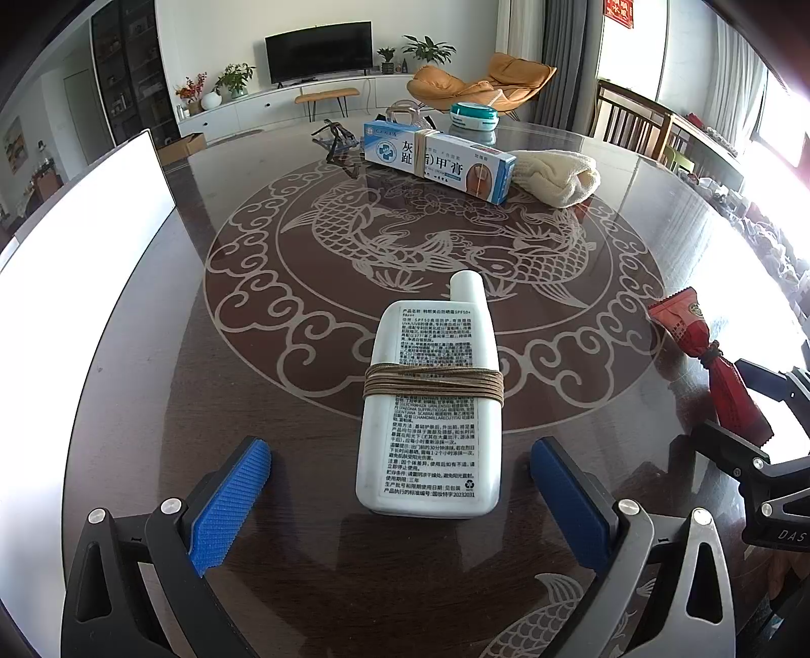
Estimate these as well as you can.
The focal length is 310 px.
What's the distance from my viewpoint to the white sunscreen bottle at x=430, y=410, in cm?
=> Somewhere near 10.4 centimetres.
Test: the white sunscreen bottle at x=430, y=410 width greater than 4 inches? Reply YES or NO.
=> NO
